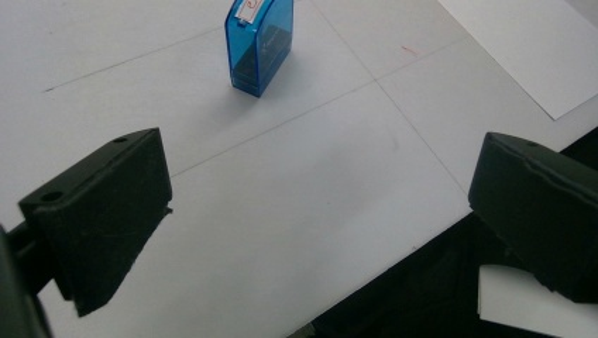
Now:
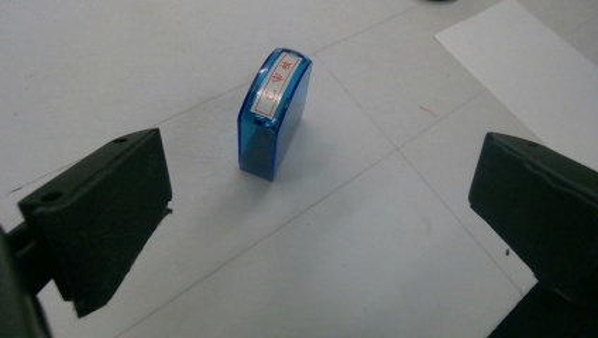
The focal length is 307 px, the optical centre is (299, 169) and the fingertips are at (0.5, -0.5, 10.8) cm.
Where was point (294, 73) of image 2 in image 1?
out of view
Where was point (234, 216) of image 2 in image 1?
[224, 121]
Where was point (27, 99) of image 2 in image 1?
[60, 21]
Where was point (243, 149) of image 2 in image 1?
[233, 63]
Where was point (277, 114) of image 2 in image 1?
[256, 20]
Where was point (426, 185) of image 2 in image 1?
[399, 111]
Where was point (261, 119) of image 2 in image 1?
[243, 22]
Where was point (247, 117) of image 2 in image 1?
[232, 22]
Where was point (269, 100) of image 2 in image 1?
[251, 8]
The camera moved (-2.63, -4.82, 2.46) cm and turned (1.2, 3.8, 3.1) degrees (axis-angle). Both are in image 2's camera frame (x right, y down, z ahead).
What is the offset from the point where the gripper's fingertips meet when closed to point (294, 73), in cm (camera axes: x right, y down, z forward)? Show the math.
Same point in image 1: out of view, so can't triangulate
Estimated depth ≈ 13.7 cm
Right of the camera = (x - centre x) × depth / focal length = (294 - 299) × 13.7 / 307 = -0.2 cm
Down from the camera = (y - centre y) × depth / focal length = (73 - 169) × 13.7 / 307 = -4.3 cm
Offset = (right, down, depth) - fingertips = (-0.2, -4.3, 13.7) - (0.5, -0.5, 10.8) = (-0.7, -3.8, 2.9) cm
Would closing now pinch that exact spot? no
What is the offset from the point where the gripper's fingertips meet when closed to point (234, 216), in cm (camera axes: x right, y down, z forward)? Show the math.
Same point in image 1: (224, 121)
Lens distortion: small
Corrected for the turn = (224, 121) rotated by (-1.2, -3.8, -3.1) degrees = (200, 131)
Disparity in y = 131 - 216 = -85 px
Pixels from centre = 131 - 169 = -38 px
Depth = (focal length × move down - pixels from centre × move ahead) / disparity = (307 × (-4.82) - (-38) × 2.46) / (-85) = (-1479.74 - (-93.48)) / (-85) = -1386.26 / (-85) = 16.3 cm
Right of the camera = (x - centre x) × depth / focal length = (234 - 299) × 16.3 / 307 = -3.5 cm
Down from the camera = (y - centre y) × depth / focal length = (216 - 169) × 16.3 / 307 = 2.5 cm
Offset = (right, down, depth) - fingertips = (-3.5, 2.5, 16.3) - (0.5, -0.5, 10.8) = (-4.0, 3.0, 5.5) cm
Would closing now pinch that exact spot? no
